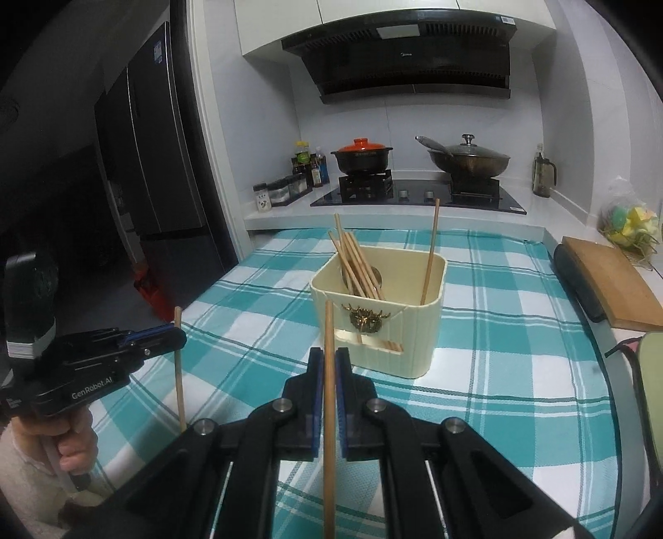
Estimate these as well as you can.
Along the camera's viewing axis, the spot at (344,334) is 33.1 cm out.
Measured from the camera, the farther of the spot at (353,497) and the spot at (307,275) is the spot at (307,275).
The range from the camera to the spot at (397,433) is 6.6 cm.
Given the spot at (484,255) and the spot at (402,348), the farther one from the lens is the spot at (484,255).
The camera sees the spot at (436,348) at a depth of 34.4 cm.
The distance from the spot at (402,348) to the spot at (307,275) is 34.0 cm.
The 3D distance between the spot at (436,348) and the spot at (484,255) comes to 33.3 cm.
